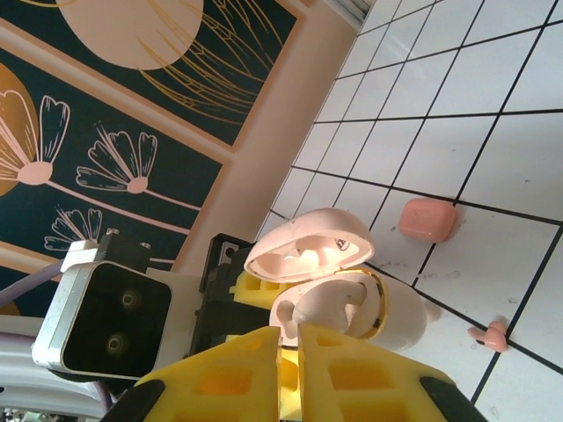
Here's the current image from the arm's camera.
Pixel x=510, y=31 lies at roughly 384 mm from the camera.
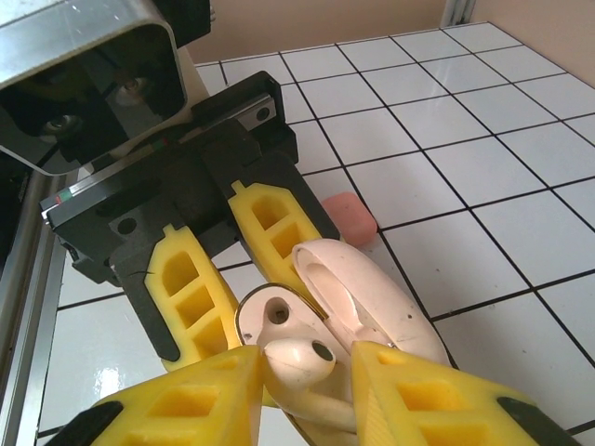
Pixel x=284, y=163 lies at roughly 125 mm from the camera.
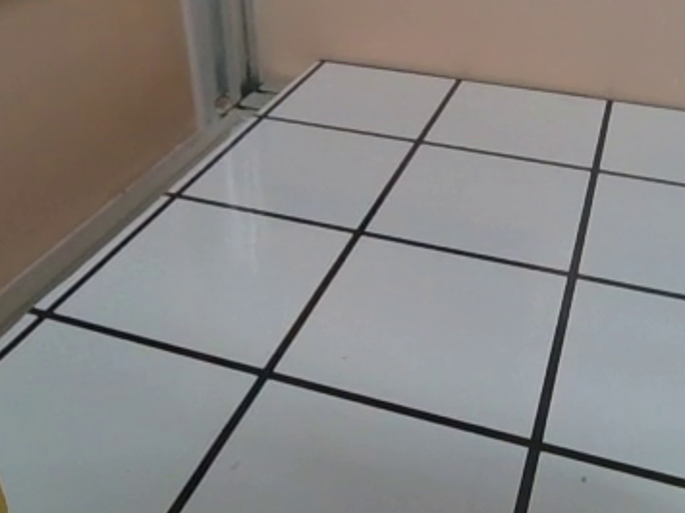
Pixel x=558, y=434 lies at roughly 259 mm from the camera.
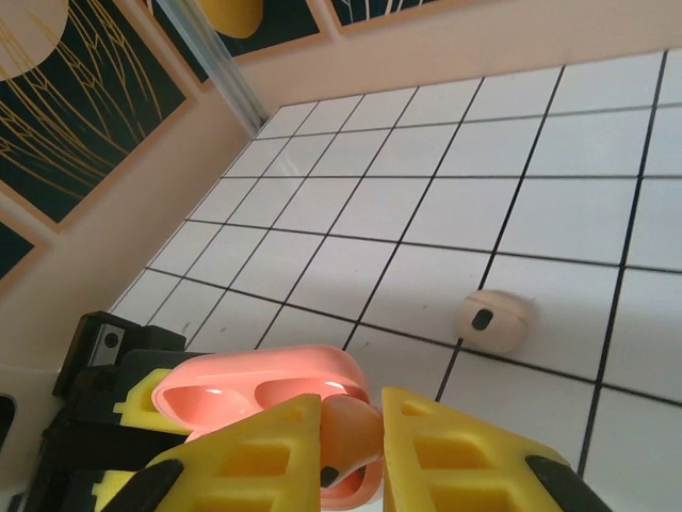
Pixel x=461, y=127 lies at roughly 525 mm from the camera.
